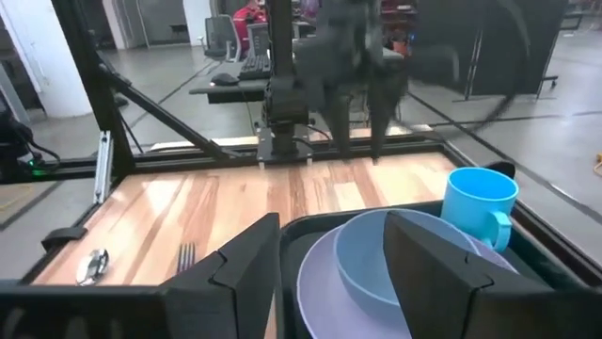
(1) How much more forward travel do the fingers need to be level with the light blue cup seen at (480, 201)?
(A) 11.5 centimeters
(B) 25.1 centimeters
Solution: (B)
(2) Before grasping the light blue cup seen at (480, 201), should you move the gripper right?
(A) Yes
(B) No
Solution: (A)
